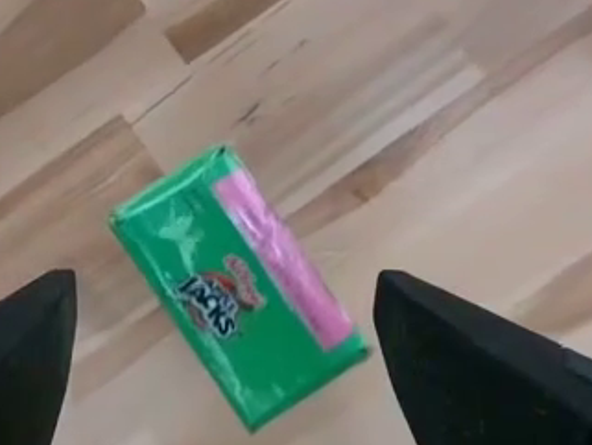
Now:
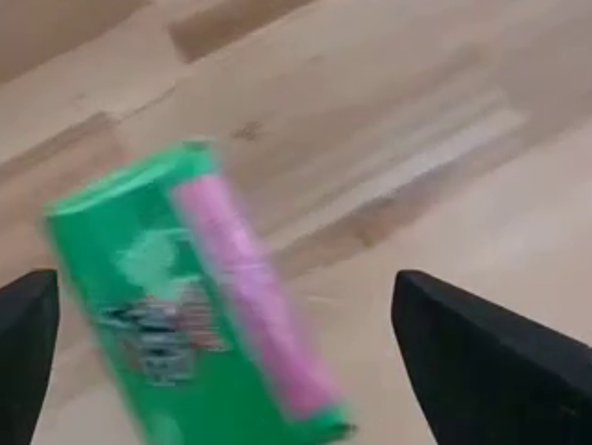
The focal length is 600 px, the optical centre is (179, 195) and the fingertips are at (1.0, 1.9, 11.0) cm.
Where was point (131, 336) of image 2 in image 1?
[193, 304]
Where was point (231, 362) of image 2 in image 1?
[272, 313]
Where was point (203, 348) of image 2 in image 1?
[250, 305]
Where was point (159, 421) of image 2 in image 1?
[223, 365]
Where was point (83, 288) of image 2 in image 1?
[149, 273]
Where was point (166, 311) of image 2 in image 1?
[217, 281]
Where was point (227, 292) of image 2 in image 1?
[264, 261]
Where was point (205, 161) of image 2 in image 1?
[230, 160]
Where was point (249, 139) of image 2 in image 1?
[251, 122]
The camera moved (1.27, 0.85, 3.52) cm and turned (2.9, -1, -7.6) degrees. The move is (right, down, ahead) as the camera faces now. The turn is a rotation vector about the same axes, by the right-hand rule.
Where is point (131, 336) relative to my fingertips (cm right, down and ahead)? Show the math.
Same point in image 1: (193, 304)
Lens distortion: small
Corrected for the turn = (193, 304) rotated by (-2.9, 1, 7.6) degrees = (187, 337)
Parallax in x = 187 - 131 = 56 px
Pixels from centre = 187 - 179 = 8 px
Depth = (focal length * move right - pixels from centre * move ahead) / parallax = (600 * 1.27 - 8 * 3.52) / 56 = (762 - 28.16) / 56 = 733.84 / 56 = 13.1 cm
Right of the camera = (x - centre x) * depth / focal length = (131 - 179) * 13.1 / 600 = -1.0 cm
Down from the camera = (y - centre y) * depth / focal length = (336 - 195) * 13.1 / 600 = 3.1 cm
Offset = (right, down, depth) - fingertips = (-1.0, 3.1, 13.1) - (1.0, 1.9, 11.0) = (-2.0, 1.2, 2.1) cm
Between the fingers? no
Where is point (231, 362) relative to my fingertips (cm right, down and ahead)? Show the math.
Same point in image 1: (272, 313)
Lens distortion: small
Corrected for the turn = (272, 313) rotated by (-2.9, 1, 7.6) degrees = (265, 357)
Parallax in x = 265 - 231 = 34 px
Pixels from centre = 265 - 179 = 86 px
Depth = (focal length * move right - pixels from centre * move ahead) / parallax = (600 * 1.27 - 86 * 3.52) / 34 = (762 - 302.72) / 34 = 459.28 / 34 = 13.5 cm
Right of the camera = (x - centre x) * depth / focal length = (231 - 179) * 13.5 / 600 = 1.2 cm
Down from the camera = (y - centre y) * depth / focal length = (362 - 195) * 13.5 / 600 = 3.8 cm
Offset = (right, down, depth) - fingertips = (1.2, 3.8, 13.5) - (1.0, 1.9, 11.0) = (0.2, 1.9, 2.5) cm
Between the fingers? no
